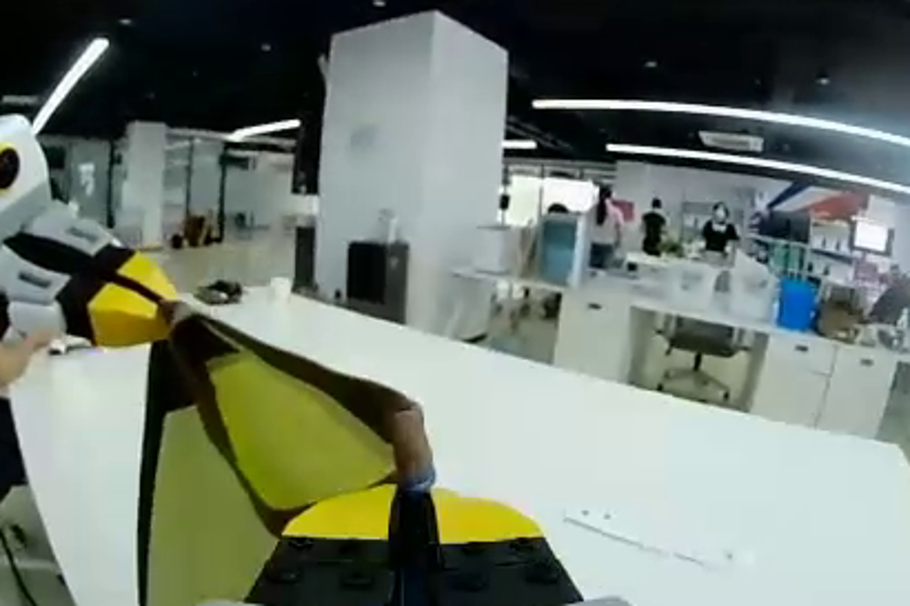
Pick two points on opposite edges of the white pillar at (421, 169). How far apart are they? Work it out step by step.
Actual size ≈ 141.9 cm
Endpoints: (320, 162), (499, 175)
Apparent size = sqrt((499 - 320)^2 + (175 - 162)^2) = 179 px
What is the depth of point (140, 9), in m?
2.92
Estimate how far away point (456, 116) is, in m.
3.21
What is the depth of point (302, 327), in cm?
145.8
